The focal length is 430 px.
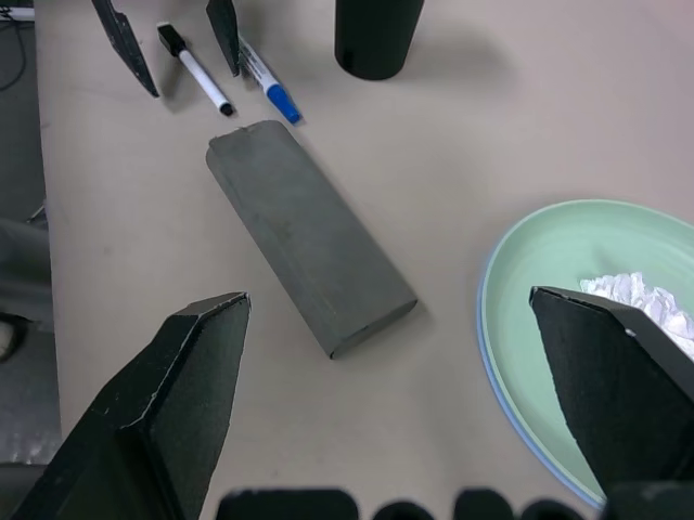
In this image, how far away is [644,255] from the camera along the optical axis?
28.2 cm

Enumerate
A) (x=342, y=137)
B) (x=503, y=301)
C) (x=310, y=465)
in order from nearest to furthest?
(x=310, y=465)
(x=503, y=301)
(x=342, y=137)

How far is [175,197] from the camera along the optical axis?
27.8cm

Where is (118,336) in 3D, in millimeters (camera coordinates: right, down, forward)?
(-122, 43, 233)

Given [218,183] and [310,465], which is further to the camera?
[218,183]

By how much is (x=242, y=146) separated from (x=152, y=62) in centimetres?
13.2

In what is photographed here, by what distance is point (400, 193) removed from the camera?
0.294 m

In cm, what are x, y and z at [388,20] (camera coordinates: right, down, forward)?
(3.3, -16.5, 29.1)

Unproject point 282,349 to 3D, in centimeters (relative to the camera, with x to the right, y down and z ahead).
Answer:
(-3.3, 5.0, 23.8)

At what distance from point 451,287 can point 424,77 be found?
7.41 inches

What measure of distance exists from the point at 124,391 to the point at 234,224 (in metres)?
0.216

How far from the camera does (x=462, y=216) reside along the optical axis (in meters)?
0.292

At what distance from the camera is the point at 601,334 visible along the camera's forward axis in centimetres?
7.8

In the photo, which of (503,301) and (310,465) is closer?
(310,465)

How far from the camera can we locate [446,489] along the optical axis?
0.213 metres

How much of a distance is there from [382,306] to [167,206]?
0.153 metres

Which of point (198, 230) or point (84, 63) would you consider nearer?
point (198, 230)

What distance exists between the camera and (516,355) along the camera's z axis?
0.240 meters

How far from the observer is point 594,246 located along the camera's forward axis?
0.279 m

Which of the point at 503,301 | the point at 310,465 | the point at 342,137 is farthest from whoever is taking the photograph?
the point at 342,137

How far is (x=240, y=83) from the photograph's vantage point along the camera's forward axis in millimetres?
323

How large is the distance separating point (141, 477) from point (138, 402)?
0.011 m

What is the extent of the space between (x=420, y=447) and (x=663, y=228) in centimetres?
22.1
